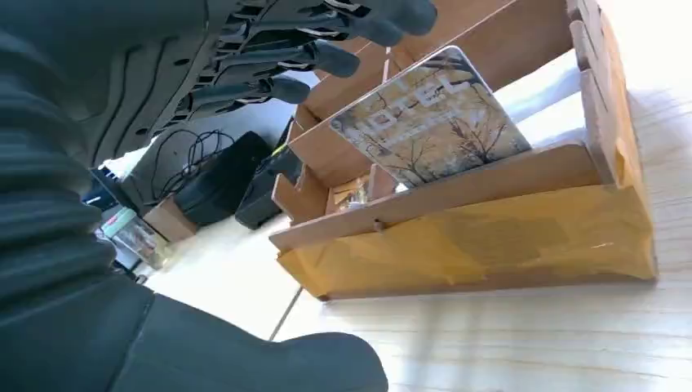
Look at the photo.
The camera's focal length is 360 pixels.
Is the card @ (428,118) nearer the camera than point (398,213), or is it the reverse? Going with the card @ (428,118).
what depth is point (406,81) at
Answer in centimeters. I'd say 10.6 centimeters.
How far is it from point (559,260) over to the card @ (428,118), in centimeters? approx 7.9 centimeters
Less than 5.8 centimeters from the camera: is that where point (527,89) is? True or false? false
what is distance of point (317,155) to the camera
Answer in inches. I'd estimate 9.9 inches.
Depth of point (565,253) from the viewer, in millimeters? Depth: 134 millimeters.
